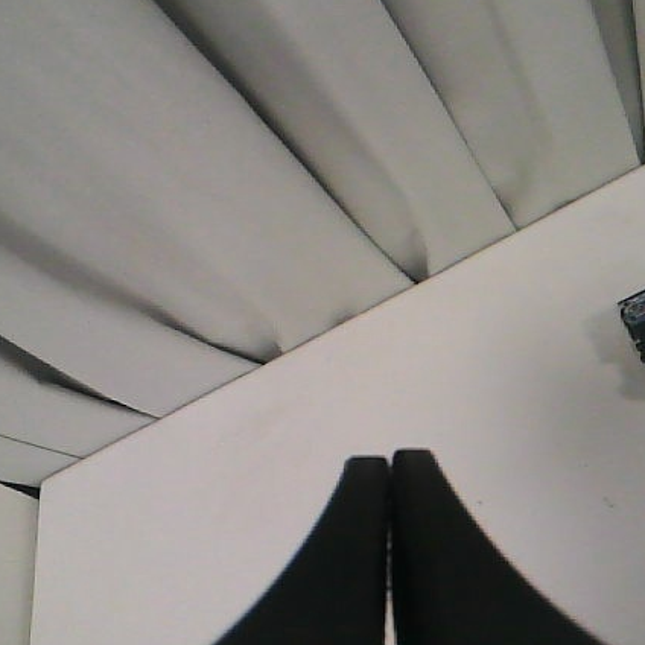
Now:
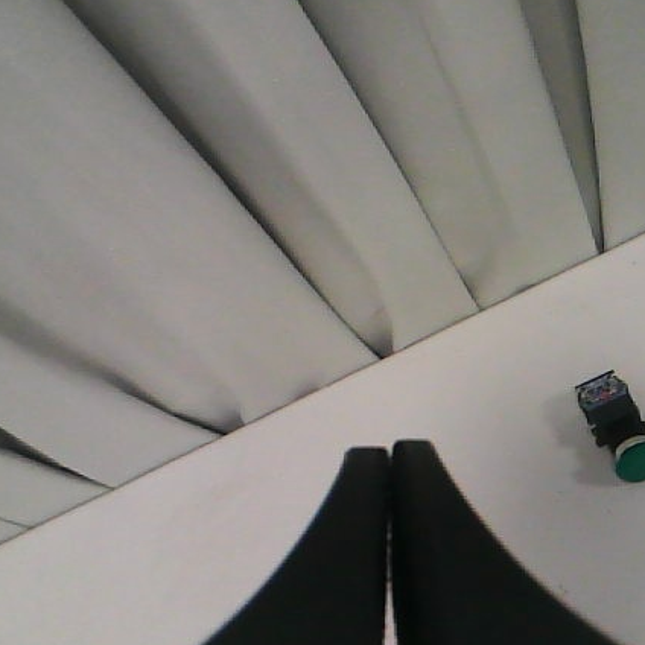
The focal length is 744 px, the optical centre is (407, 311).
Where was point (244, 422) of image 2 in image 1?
[282, 350]
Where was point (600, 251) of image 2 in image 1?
[642, 162]
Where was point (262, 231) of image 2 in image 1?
[290, 153]
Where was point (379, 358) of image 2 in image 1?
[415, 282]
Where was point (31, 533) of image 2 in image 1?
[81, 464]
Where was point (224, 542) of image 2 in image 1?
[269, 467]
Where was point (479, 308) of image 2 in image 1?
[516, 226]
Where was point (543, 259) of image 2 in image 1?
[582, 172]
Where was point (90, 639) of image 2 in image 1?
[146, 563]
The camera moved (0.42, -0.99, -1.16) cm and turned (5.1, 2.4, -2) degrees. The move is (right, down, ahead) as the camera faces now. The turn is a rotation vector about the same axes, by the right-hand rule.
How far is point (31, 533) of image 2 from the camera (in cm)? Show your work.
In image 1: (81, 464)
Lens distortion: small
Corrected for the turn = (81, 464) rotated by (-5.1, -2.4, 2) degrees = (29, 526)
Parallax in y = 526 − 533 = -7 px, too small to triangulate
Depth by eye ≈ 72.4 cm
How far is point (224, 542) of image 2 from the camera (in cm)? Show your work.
In image 1: (269, 467)
Lens distortion: small
Corrected for the turn = (269, 467) rotated by (-5.1, -2.4, 2) degrees = (226, 534)
Parallax in y = 534 − 542 = -8 px, too small to triangulate
Depth by eye ≈ 63.5 cm
